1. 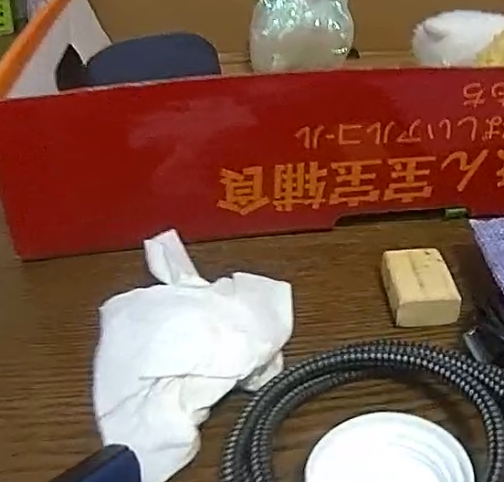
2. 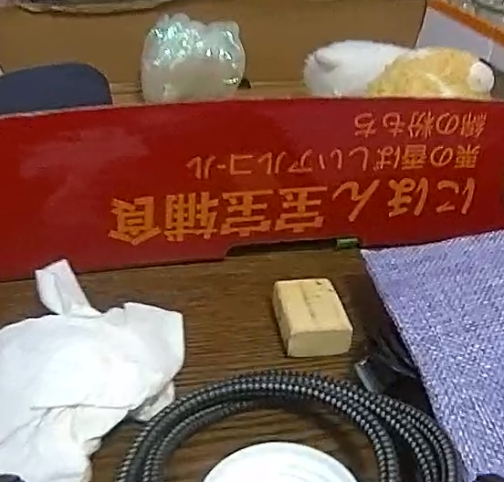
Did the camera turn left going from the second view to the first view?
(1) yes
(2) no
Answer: 1
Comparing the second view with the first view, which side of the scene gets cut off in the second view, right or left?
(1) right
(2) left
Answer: 2
